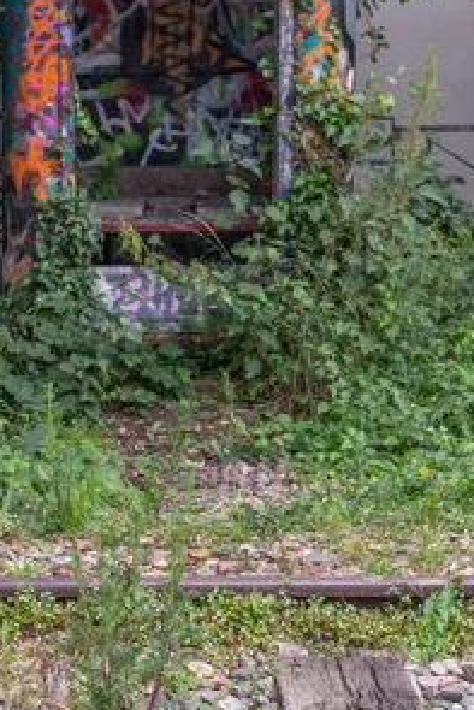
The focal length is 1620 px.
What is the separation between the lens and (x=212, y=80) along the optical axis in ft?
42.8

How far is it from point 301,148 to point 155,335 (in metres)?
1.40

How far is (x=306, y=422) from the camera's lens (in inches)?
327

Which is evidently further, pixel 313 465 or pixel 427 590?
pixel 313 465

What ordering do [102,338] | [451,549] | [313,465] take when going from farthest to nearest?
[102,338], [313,465], [451,549]

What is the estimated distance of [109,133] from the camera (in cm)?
1292

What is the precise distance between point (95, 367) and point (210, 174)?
3836 mm

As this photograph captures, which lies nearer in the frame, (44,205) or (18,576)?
(18,576)

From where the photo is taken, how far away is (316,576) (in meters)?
5.89

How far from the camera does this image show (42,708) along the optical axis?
472cm

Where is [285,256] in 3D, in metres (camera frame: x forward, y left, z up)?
(9.30, -0.27, 0.56)

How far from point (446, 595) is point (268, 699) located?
883mm

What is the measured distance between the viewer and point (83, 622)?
5.08 metres

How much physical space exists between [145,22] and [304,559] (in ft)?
24.8

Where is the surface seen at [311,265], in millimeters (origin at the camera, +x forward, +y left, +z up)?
(8987, -410, 490)

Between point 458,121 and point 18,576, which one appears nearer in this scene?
point 18,576

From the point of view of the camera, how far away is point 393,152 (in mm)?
9446

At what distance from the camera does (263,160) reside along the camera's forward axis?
9975 millimetres

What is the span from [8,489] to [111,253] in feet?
14.4

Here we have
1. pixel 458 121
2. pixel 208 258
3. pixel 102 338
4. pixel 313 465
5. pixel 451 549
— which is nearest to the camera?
pixel 451 549

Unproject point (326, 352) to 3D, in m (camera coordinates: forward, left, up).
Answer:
(8.52, -0.46, 0.01)

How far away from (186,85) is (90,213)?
12.1 feet

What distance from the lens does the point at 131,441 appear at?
8518mm
